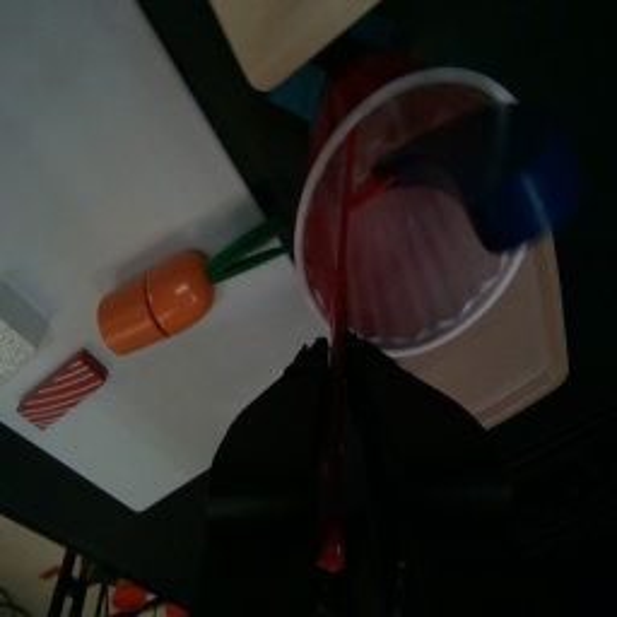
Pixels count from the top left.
Operator: How far is point <119, 124> from me, looking through this camera? Use a full sentence.
Robot: Point <119, 124> appears at a camera distance of 22.6cm.
Operator: Is it more than 10cm from the camera to point <548, 314>?
Robot: yep
Operator: Is the gap between the camera and point <25, 148> smaller than 30cm?
Robot: yep
Operator: What's the camera's distance to point <177, 288>? Use a full sentence.
Robot: From where the picture was taken, point <177, 288> is about 24.6cm away.
Operator: please estimate depth for point <104, 109>
Use a full sentence.
Robot: The distance from the camera to point <104, 109> is 22.2cm.
Operator: Which lies at the greater depth: point <553, 350> or point <526, 463>? Use a full sentence.
Robot: When point <553, 350> and point <526, 463> are compared by camera distance, the farther is point <526, 463>.
